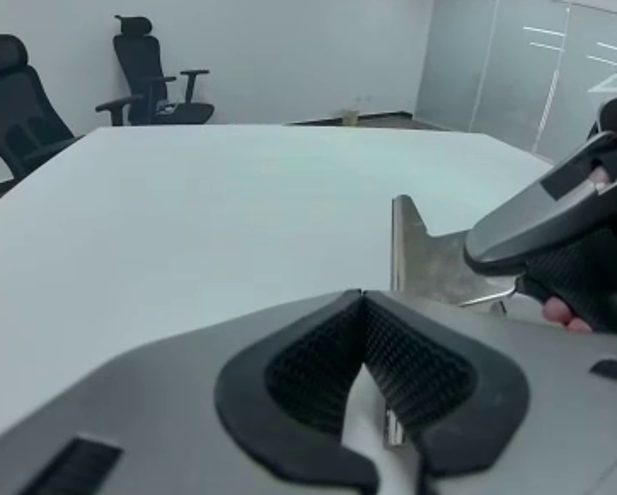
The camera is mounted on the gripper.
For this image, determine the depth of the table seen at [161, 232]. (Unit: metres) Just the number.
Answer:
0.21
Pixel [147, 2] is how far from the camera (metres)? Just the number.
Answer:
1.28
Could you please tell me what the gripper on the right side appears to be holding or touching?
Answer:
A flat, silvery metal object
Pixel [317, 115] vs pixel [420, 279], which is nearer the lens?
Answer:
pixel [420, 279]
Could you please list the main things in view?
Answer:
In view are a white table, two black office chairs, two grippers, a flat metal object, part of a person's fingers, a small tan object on the floor, and glass panels in the background.
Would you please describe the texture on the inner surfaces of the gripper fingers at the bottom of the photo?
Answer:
The inner surfaces have a raised, grid-like texture of small bumps.
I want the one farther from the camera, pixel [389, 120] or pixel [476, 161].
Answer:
pixel [389, 120]
